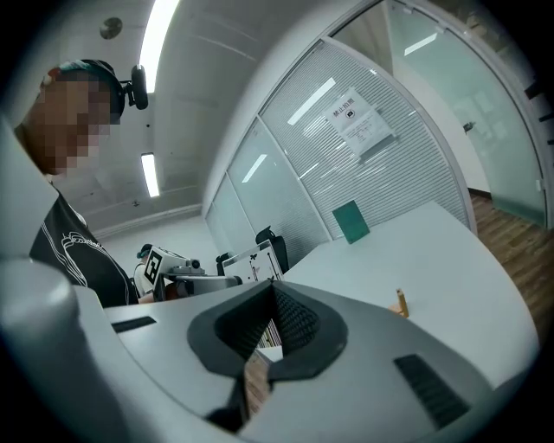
**Question:** Estimate how far from the lens the point at x=226, y=246 is.
A) 6.6 meters
B) 9.6 meters
C) 4.6 meters
D) 3.1 meters
**Answer:** D

**Question:** How much depth separates the point at x=224, y=176 from the point at x=188, y=163?
A) 0.3 meters
B) 1.0 meters
C) 0.4 meters
D) 0.7 meters
**Answer:** D

**Question:** Quick one: the point at x=230, y=160 or the point at x=172, y=182, which is farther out from the camera?
A) the point at x=230, y=160
B) the point at x=172, y=182
**Answer:** B

**Question:** How far away from the viewer does the point at x=184, y=227 sit?
A) 1.1 meters
B) 3.5 meters
C) 2.0 meters
**Answer:** B

**Question:** How far is the point at x=198, y=158 from me, looking through this camera?
A) 1.8 meters
B) 3.0 meters
**Answer:** B

**Question:** Measure how far the point at x=184, y=227 and the point at x=188, y=163 are from each other.
A) 1.9 meters
B) 2.8 meters
**Answer:** A

**Question:** Work out how far the point at x=224, y=176 is from the point at x=230, y=160.
A) 1.8 meters
B) 0.8 meters
C) 0.4 meters
D) 3.7 meters
**Answer:** C

